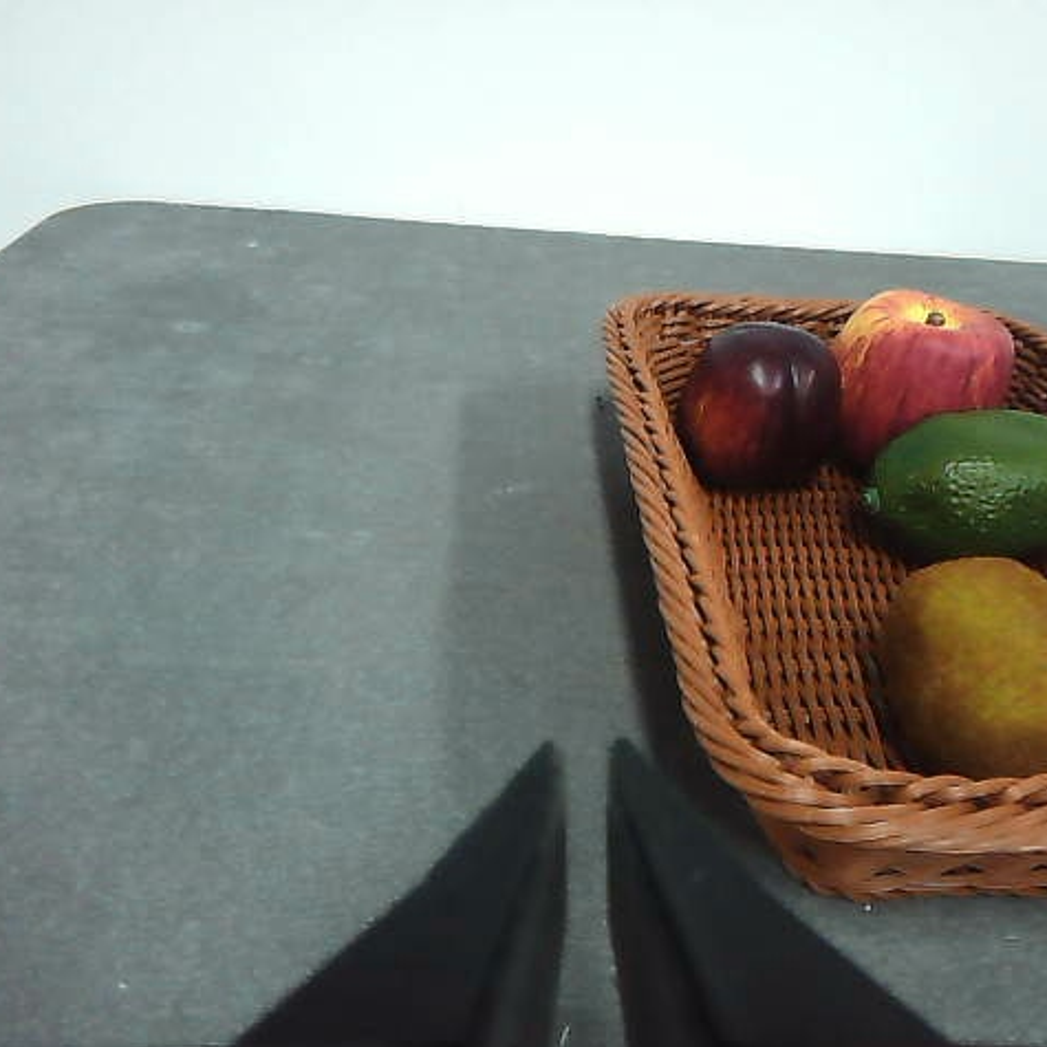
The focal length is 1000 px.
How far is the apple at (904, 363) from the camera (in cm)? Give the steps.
True size ≈ 6.5 cm
Edges: (842, 392), (999, 322)
Apparent size = sqrt((999 - 842)^2 + (392 - 322)^2) = 172 px
Distance from the camera = focal length * true size / apparent size = 1000 * 6.5 / 172 = 37.8 cm
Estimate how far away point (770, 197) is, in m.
0.706
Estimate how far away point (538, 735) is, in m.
0.289
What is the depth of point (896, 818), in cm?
19.7
